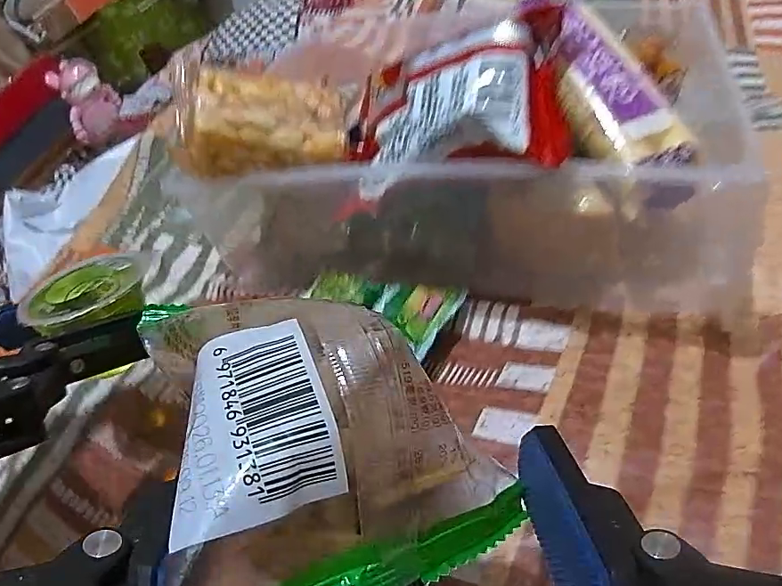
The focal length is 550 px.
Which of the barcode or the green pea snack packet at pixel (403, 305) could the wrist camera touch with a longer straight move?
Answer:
The green pea snack packet
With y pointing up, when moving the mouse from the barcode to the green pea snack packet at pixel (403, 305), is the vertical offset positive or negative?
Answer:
Positive
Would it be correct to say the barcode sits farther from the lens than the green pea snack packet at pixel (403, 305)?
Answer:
No
